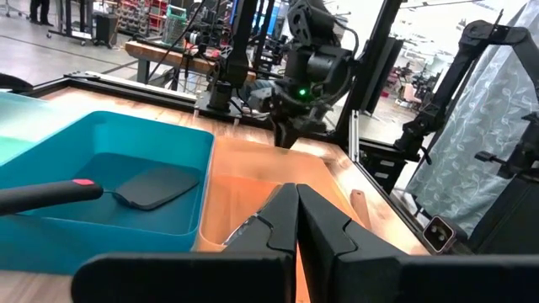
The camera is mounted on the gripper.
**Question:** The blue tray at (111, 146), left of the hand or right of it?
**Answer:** Left.

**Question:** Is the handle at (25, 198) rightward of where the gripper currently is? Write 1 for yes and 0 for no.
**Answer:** 0

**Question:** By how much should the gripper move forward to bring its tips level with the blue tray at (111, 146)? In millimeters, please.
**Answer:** Roughly 329 mm.

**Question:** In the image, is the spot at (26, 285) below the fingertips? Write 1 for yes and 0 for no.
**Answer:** 1.

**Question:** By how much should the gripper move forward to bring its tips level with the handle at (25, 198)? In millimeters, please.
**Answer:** Roughly 87 mm.

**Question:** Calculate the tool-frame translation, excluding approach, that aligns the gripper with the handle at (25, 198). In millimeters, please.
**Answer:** Left by 201 mm and down by 49 mm.

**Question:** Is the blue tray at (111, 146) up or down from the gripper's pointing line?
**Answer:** Down.

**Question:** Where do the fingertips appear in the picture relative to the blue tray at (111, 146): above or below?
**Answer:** Below.

